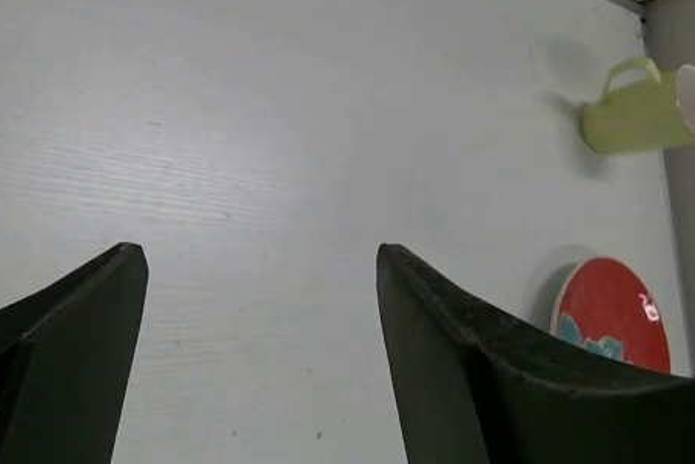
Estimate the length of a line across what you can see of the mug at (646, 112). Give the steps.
True size: about 10.0 cm
Endpoints: (641, 58), (651, 150)
Apparent size = sqrt((651 - 641)^2 + (150 - 58)^2) = 93 px
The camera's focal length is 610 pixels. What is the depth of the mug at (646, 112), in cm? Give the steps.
Distance from the camera = focal length * true size / apparent size = 610 * 10.0 / 93 = 65.6 cm
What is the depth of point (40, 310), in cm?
9.9
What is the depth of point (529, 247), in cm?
60.9
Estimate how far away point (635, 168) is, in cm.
75.7
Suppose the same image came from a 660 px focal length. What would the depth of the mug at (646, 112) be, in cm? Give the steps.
Distance from the camera = focal length * true size / apparent size = 660 * 10.0 / 93 = 71.0 cm
